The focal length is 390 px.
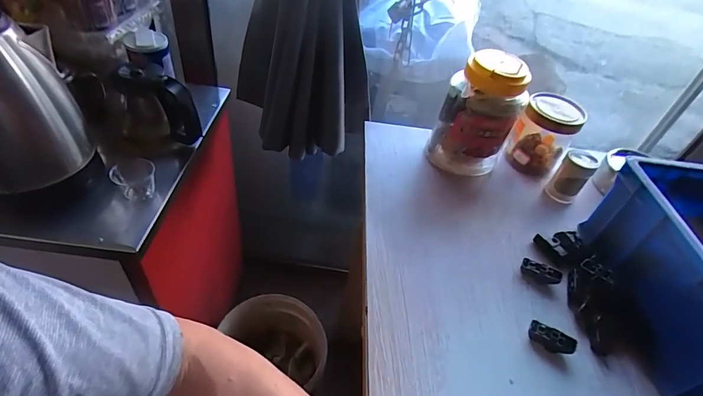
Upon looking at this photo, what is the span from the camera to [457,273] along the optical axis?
1.515 feet

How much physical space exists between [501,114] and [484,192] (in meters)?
0.13

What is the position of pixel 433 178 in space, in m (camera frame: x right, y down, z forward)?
(0.128, -0.030, 0.601)

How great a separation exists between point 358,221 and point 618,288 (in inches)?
37.93

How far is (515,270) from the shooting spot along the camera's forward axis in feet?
1.59

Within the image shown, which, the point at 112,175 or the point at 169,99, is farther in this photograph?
the point at 169,99

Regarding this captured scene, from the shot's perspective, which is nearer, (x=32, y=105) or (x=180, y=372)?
(x=180, y=372)

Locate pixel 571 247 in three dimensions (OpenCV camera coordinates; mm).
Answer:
(291, 66, 509)

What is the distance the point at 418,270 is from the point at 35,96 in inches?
19.91

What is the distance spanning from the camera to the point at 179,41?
30.09 inches

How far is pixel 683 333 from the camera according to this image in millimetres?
376

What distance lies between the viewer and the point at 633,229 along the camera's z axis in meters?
0.45

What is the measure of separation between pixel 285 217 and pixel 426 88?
0.64 meters

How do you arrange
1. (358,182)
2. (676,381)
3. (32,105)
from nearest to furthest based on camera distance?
(676,381) → (32,105) → (358,182)

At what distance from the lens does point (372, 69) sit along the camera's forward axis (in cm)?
108.7

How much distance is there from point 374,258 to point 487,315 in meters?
0.14

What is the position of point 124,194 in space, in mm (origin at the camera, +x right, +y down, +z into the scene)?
(-321, -5, 546)

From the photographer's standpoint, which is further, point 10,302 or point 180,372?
point 180,372

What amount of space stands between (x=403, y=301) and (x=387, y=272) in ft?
0.13

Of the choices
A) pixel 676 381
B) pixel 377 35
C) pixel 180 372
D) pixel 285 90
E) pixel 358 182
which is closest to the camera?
pixel 180 372

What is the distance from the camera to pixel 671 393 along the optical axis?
0.38 meters

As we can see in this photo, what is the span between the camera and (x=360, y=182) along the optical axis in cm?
133.0

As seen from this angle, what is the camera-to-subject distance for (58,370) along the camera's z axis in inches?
8.93
